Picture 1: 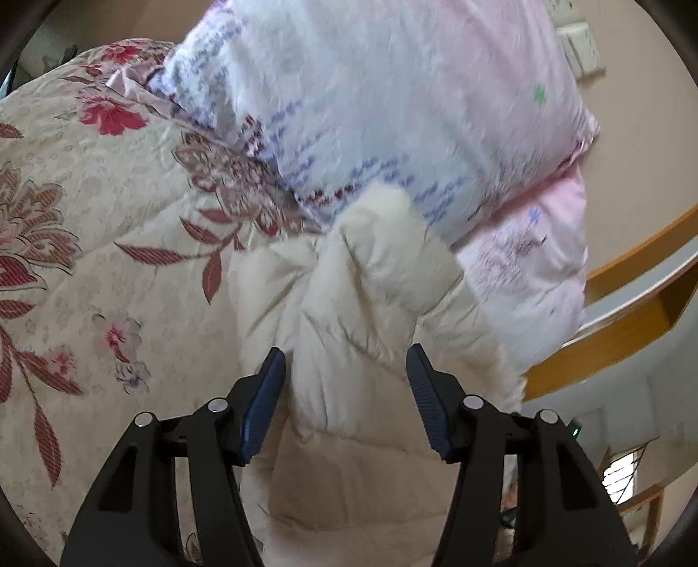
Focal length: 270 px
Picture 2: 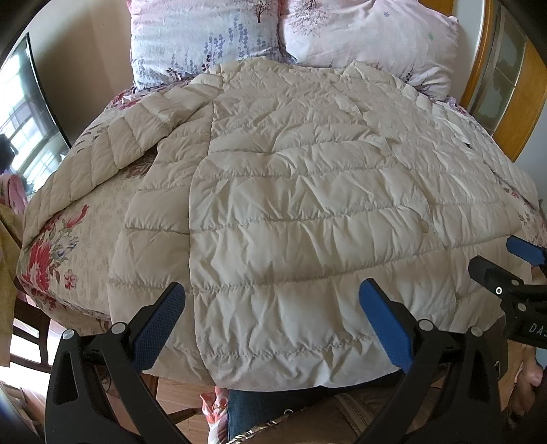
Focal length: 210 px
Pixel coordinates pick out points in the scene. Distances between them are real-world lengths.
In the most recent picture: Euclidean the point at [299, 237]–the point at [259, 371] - 95 mm
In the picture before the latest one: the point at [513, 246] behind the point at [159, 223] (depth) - 185 mm
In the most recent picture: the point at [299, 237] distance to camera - 142 mm
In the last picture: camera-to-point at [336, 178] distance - 171 mm
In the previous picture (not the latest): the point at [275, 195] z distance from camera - 235 mm
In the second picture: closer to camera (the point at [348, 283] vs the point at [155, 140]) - The point at [348, 283]
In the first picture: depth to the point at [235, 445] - 61 mm
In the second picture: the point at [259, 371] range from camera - 110 mm
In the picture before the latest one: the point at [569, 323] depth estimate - 439 mm
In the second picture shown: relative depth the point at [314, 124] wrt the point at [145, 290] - 98 mm
